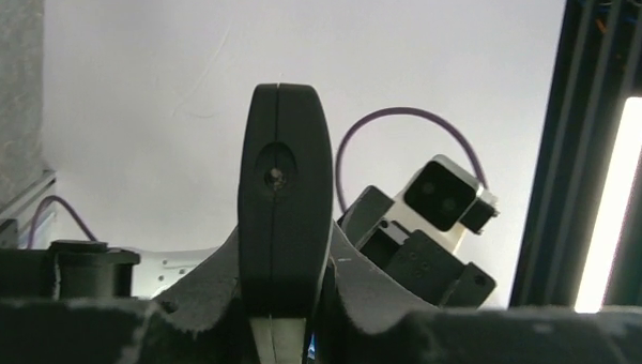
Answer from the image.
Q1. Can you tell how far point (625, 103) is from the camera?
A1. 196.1 cm

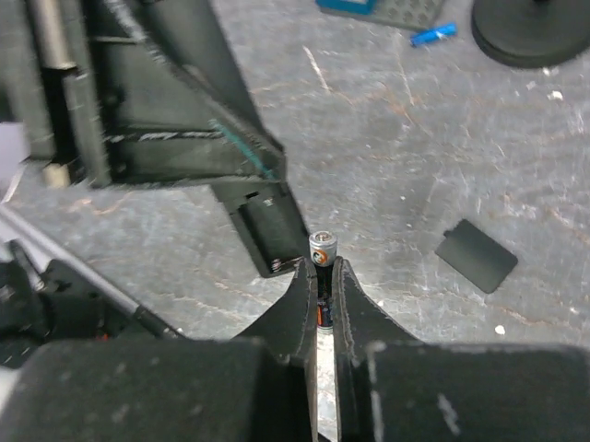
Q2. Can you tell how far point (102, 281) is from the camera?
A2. 48.4 cm

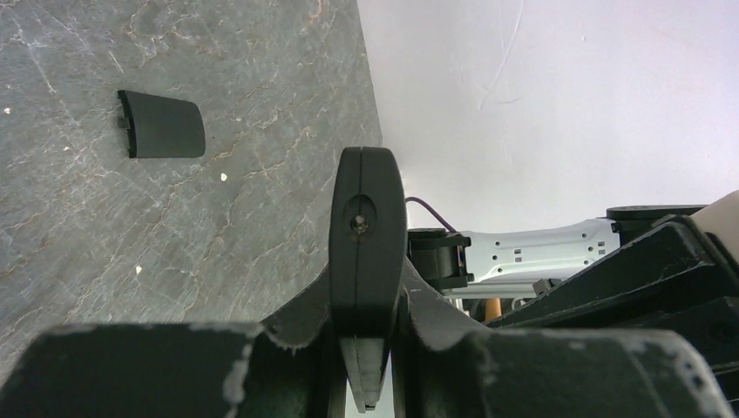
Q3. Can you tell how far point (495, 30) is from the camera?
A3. 66.1 cm

